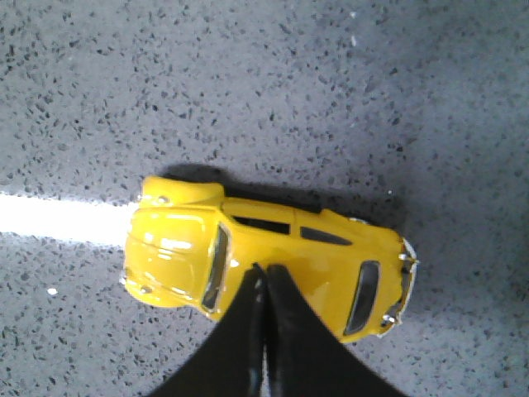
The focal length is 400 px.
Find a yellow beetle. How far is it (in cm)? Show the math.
Pixel: (195, 237)
Endpoints: (129, 231), (409, 296)
Apparent size = √((409 − 129)² + (296 − 231)²) = 287 px
True size ≈ 10.1 cm
Distance = focal length × true size / apparent size = 400 × 10.1 / 287 = 14.1 cm
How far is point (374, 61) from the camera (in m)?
0.155
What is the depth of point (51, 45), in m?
0.153
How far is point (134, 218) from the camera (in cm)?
13.8
